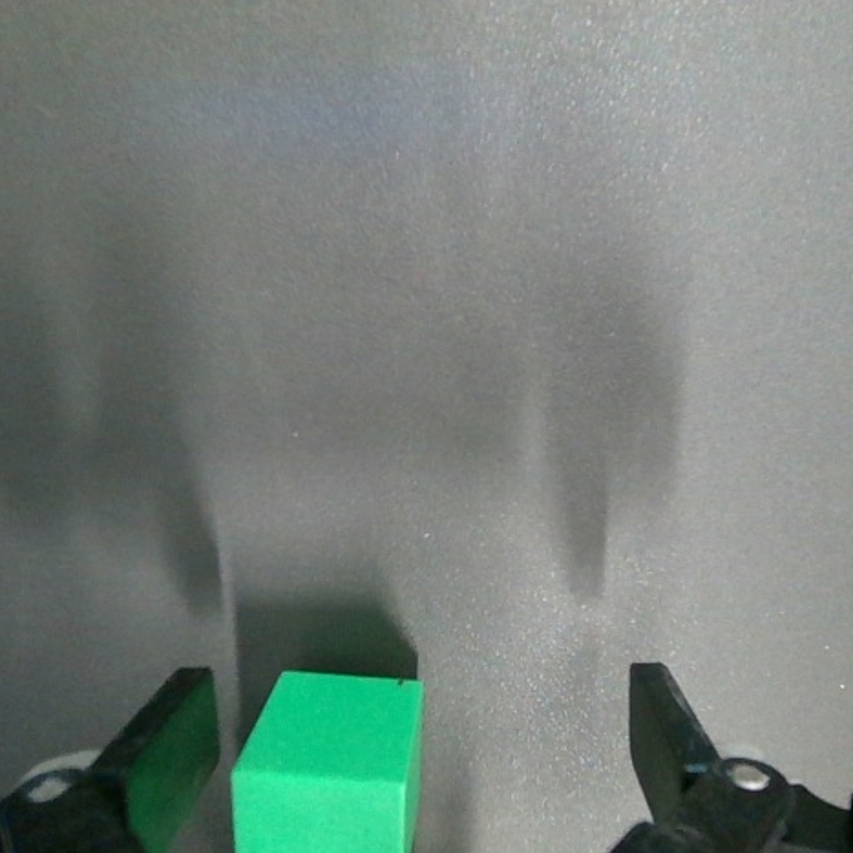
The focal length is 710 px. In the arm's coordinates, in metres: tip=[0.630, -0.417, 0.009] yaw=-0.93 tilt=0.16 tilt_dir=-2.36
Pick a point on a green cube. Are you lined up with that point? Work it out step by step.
Green cube: pixel (327, 779)
Spot straight below the gripper: (425, 712)
Gap right in the picture: about -0.019 m
Gap up in the picture: about 0.002 m
Picture right, in the arm's axes = (cos(yaw), sin(yaw)) = (cos(-0.93), sin(-0.93)) = (0.598, -0.802)
Picture up, in the arm's axes = (-sin(yaw), cos(yaw)) = (0.802, 0.598)
Move = gap right * picture right + gap up * picture up = -0.019 * (0.598, -0.802) + 0.002 * (0.802, 0.598) = (-0.010, 0.016) m
Goal = tip + move = (0.630, -0.417) + (-0.010, 0.016) = (0.620, -0.401) m
Length of the move = sqrt((-0.010)^2 + 0.016^2) = 0.019 m
Lined up (within 0.02 m)? 0.019 < 0.02, so yes
